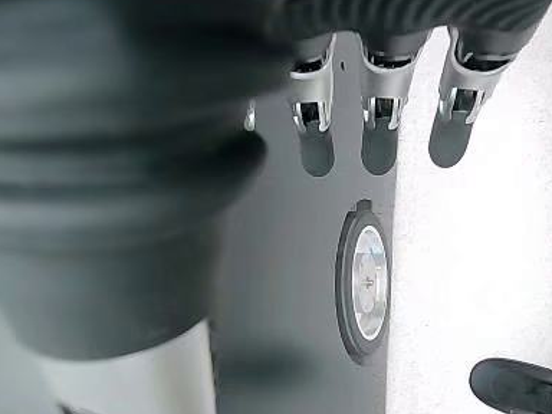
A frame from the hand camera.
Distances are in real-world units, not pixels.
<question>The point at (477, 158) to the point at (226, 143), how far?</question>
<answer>approx 60.9 cm</answer>
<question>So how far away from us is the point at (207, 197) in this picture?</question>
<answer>Its depth is about 6.5 cm.</answer>
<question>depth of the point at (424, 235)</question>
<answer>That's 61.0 cm.</answer>
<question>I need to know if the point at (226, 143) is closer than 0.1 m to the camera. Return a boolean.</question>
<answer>True</answer>
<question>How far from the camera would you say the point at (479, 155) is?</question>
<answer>Close to 60.3 cm.</answer>
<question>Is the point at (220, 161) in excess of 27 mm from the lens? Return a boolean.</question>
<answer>True</answer>
